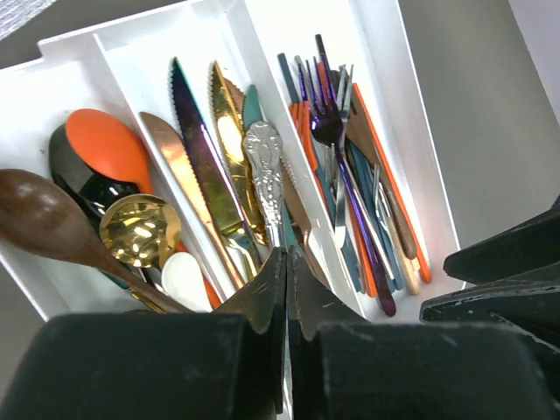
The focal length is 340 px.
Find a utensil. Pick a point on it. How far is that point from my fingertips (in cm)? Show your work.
Where the fingertips would meet: at (286, 254), depth ≈ 14.9 cm
Utensil: at (181, 276), depth ≈ 19.3 cm
Forward = object depth - fingertip depth = 19.3 - 14.9 = 4.4 cm
Right of the fingertips ≈ -5.9 cm
Down from the fingertips ≈ 1.8 cm
Distance = sqrt(forward^2 + right^2 + down^2) = sqrt(4.4^2 + (-5.9)^2 + 1.8^2) = 7.6 cm
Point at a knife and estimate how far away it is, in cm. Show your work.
Position in the image: (216, 188)
Opposite edges: (195, 175), (220, 165)
Apparent span = sqrt((220 - 195)^2 + (175 - 165)^2) = 27 px
True span ≈ 1.7 cm
Depth = focal length * true span / apparent span = 340 * 1.7 / 27 = 21.4 cm
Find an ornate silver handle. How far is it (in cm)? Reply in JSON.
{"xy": [261, 142], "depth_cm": 22.1}
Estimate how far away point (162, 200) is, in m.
0.182
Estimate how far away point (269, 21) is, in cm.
22.1
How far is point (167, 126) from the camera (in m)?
0.199
